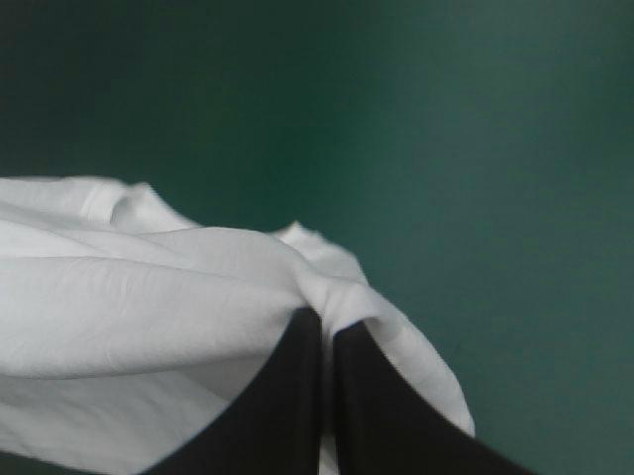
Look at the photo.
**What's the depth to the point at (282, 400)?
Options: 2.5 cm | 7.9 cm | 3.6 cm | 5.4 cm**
7.9 cm

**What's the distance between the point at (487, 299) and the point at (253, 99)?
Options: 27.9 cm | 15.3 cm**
27.9 cm

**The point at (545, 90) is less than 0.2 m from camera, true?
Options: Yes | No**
No

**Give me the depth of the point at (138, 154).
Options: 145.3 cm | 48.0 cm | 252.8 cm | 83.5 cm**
48.0 cm

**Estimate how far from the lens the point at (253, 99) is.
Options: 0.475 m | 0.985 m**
0.475 m

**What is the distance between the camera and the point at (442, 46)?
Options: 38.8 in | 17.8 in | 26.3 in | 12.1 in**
17.8 in

